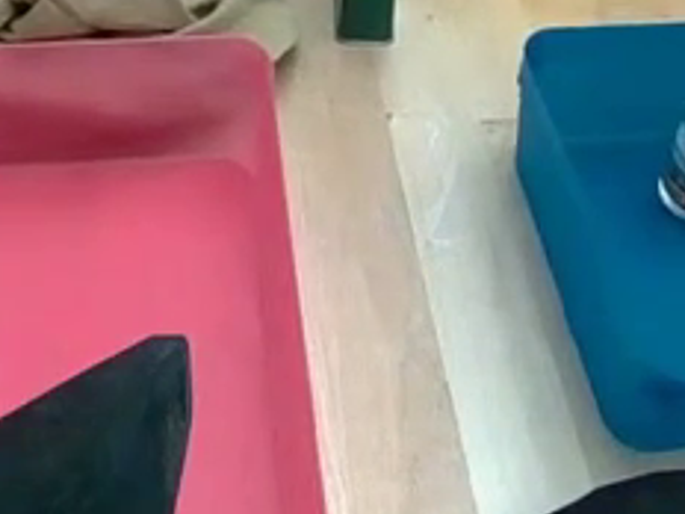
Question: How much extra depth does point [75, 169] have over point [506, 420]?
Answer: 7 centimetres.

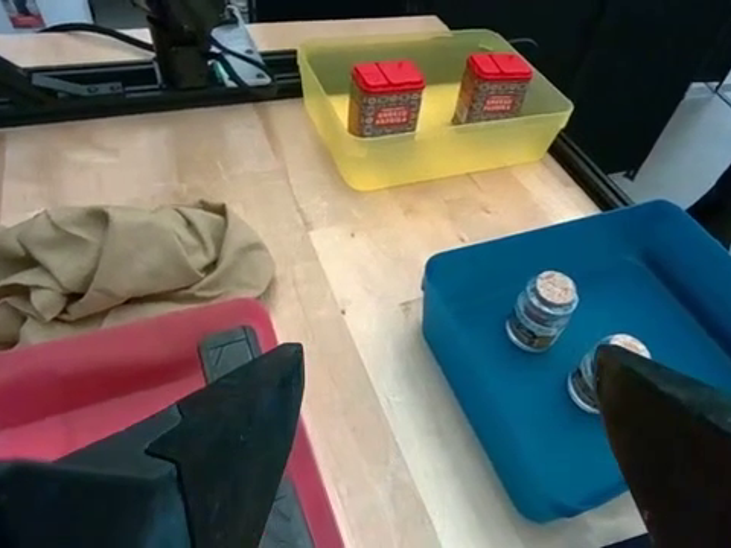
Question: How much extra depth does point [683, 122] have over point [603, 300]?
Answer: 177 centimetres.

